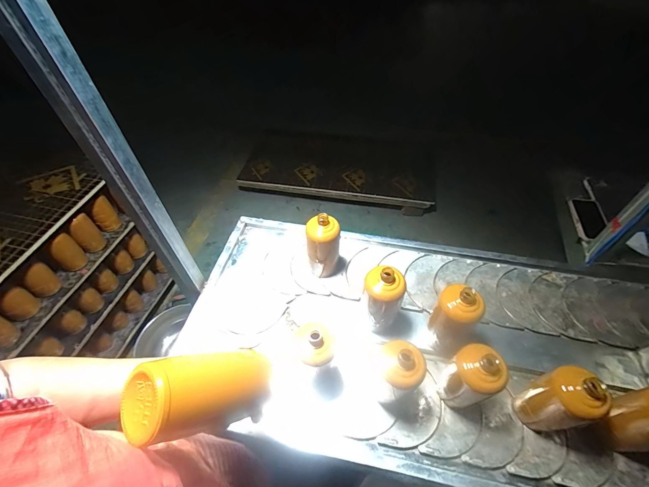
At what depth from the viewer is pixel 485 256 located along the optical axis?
2.743 ft

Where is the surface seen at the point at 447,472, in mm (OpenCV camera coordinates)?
(216, 401, 548)

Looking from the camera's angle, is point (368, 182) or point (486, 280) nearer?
point (486, 280)

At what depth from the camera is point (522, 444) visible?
1.887 ft

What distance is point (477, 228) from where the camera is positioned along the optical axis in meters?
1.780

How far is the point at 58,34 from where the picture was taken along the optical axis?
38.0cm

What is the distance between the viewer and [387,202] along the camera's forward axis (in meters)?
1.842

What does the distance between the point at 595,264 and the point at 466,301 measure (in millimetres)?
546

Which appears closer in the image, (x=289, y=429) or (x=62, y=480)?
(x=62, y=480)

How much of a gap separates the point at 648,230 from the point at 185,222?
7.289 ft

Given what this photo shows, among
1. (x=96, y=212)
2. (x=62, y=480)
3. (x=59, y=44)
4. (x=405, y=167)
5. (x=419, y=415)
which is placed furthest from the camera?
(x=405, y=167)

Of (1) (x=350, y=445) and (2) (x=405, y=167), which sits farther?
(2) (x=405, y=167)

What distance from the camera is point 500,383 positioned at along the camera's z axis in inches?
19.53

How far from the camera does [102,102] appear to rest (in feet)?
1.444

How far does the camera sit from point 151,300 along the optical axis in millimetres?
1431

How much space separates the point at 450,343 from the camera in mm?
656

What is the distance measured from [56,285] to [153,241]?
0.645 m

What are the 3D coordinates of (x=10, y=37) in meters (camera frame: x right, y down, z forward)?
(-0.369, -0.242, 0.367)

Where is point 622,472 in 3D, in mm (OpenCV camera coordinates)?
(519, 397, 544)

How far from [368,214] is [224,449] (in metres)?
1.498

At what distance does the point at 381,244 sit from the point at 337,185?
103.7cm

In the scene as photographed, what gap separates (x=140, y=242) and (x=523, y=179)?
1.943 meters

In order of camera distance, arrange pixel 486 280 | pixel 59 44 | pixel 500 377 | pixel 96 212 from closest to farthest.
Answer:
pixel 59 44 < pixel 500 377 < pixel 486 280 < pixel 96 212
